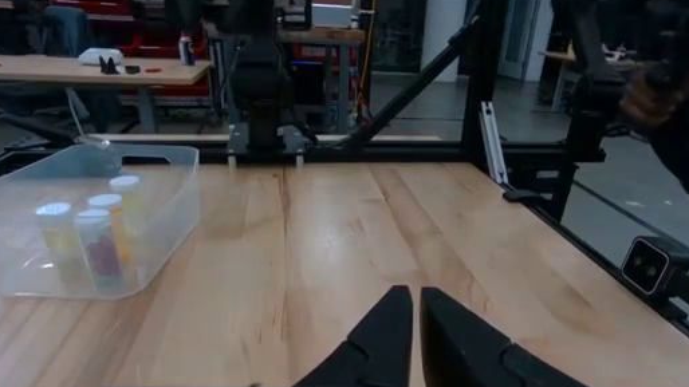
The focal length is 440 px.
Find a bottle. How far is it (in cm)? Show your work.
Pixel: (98, 239)
Endpoints: (90, 209), (107, 291)
Size in pixels = √((107 − 90)² + (291 − 209)²) = 84 px
Real size ≈ 7.1 cm
Depth = focal length × real size / size in pixels = 440 × 7.1 / 84 = 37.2 cm
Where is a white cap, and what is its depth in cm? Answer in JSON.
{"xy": [125, 184], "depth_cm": 43.1}
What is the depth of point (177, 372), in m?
0.301
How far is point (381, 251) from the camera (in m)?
0.477
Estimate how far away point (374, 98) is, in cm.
461.2
